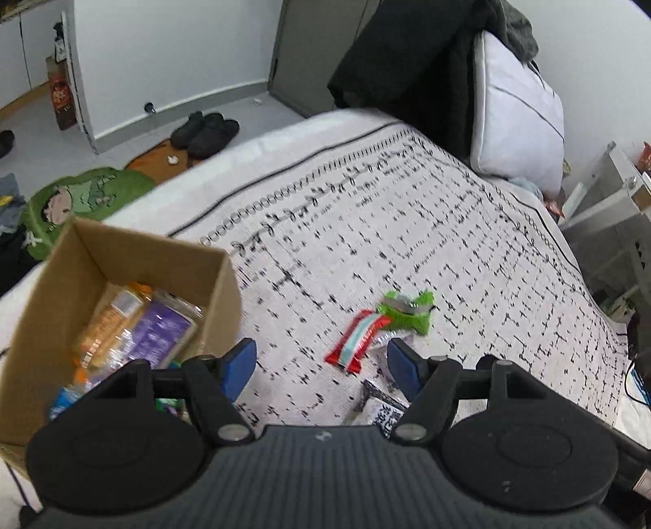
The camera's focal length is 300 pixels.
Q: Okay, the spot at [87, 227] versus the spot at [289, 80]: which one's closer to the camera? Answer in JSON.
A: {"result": "spot at [87, 227]"}
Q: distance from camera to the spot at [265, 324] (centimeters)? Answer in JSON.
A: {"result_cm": 26.5}
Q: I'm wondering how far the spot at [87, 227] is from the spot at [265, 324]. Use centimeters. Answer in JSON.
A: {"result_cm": 17.7}
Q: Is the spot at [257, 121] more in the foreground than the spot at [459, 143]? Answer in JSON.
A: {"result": false}
